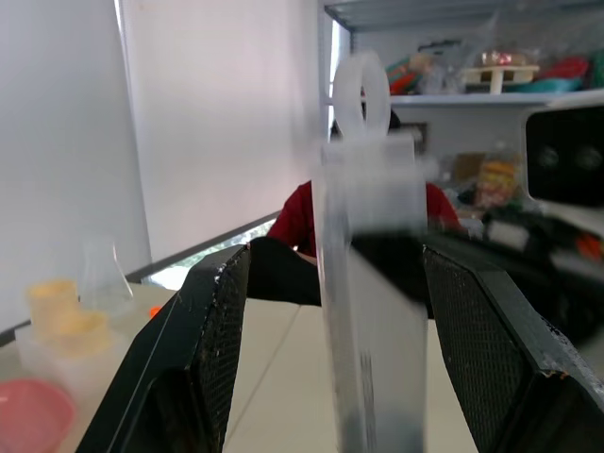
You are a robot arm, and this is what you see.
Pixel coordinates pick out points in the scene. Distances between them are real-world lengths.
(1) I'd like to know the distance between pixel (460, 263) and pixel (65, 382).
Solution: 46.6 centimetres.
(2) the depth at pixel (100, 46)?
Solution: 82.4 centimetres.
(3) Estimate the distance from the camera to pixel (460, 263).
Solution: 8.2 centimetres.
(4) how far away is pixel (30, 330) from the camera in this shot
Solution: 44.6 centimetres.
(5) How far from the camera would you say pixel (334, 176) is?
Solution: 11.9 centimetres.
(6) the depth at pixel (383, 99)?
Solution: 13.1 centimetres.
